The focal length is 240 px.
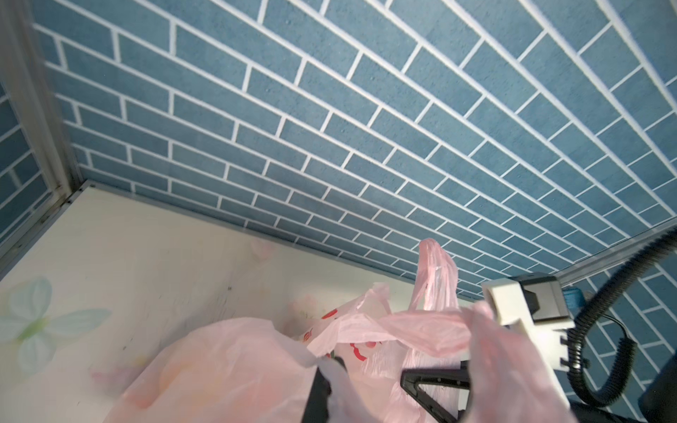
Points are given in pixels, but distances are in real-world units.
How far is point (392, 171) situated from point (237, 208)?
0.33 meters

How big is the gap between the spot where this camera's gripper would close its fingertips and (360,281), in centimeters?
52.1

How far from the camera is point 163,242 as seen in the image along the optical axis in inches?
16.93

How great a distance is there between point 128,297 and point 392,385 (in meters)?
0.39

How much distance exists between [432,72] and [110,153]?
53.4cm

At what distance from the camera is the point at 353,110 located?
36.6 centimetres

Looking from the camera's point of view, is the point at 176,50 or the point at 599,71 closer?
the point at 176,50

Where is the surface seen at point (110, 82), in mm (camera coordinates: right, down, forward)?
(-306, -196, 332)

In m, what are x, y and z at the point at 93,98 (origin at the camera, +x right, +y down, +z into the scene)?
(-0.345, -0.183, 0.347)

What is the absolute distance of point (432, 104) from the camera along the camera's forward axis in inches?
14.31

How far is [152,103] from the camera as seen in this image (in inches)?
13.93

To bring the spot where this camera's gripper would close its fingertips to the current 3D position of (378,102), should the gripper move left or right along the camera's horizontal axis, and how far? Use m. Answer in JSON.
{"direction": "right", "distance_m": 0.075}

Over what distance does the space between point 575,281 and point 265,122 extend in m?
0.96

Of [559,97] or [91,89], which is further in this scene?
[559,97]

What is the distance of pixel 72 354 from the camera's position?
30.0 cm

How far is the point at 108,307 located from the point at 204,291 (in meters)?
0.13

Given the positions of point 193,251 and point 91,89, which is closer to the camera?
point 91,89

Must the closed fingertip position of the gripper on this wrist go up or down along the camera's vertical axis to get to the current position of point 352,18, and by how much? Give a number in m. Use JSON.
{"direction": "up", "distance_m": 0.294}

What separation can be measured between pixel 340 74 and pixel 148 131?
0.32m

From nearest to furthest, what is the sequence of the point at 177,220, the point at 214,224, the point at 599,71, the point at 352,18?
the point at 352,18
the point at 599,71
the point at 177,220
the point at 214,224

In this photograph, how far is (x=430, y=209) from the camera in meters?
0.52

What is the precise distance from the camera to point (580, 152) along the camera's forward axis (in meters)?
0.43

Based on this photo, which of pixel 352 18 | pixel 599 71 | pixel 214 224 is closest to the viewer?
pixel 352 18

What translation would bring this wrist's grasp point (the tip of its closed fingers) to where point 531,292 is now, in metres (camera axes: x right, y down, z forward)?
(0.147, -0.010, 0.077)

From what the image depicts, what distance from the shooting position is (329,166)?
0.44m

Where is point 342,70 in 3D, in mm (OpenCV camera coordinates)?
(18, -208, 328)

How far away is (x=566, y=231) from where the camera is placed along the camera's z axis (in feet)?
1.93
